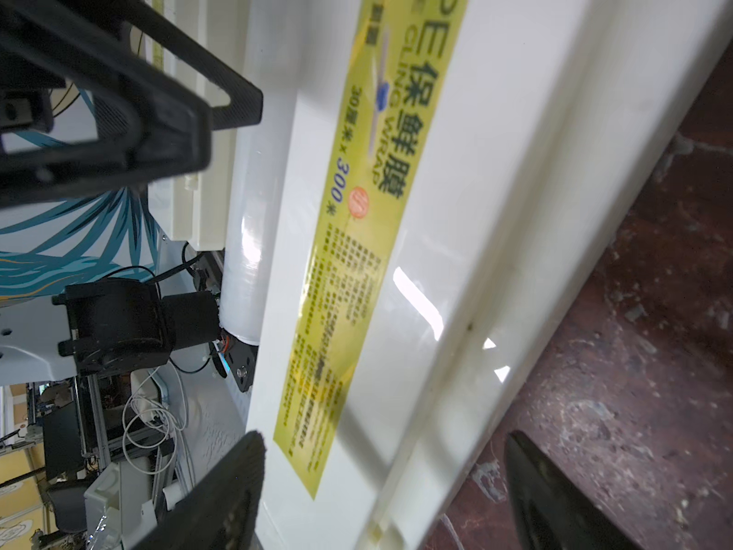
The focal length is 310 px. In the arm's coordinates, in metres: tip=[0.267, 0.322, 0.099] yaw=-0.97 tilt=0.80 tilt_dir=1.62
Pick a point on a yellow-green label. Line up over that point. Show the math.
Yellow-green label: pixel (406, 35)
Going straight down, the gripper lands at: (384, 447)
Offset right in the image ≈ 0.015 m
Offset up in the image ≈ 0.102 m
Image right, in the arm's axes = (cos(yaw), sin(yaw)) = (cos(-0.97), sin(-0.97)) = (0.565, -0.825)
Image up, in the arm's axes = (-sin(yaw), cos(yaw)) = (0.825, 0.565)
Move = offset right * image right + offset up * image up = 0.015 * (0.565, -0.825) + 0.102 * (0.825, 0.565) = (0.093, 0.045) m
Goal = tip + move = (0.267, 0.322) + (0.093, 0.045) = (0.360, 0.367) m
Length of the move = sqrt(0.093^2 + 0.045^2) = 0.103 m
Lined up to begin with (within 0.02 m)? 0.103 >= 0.02, so no
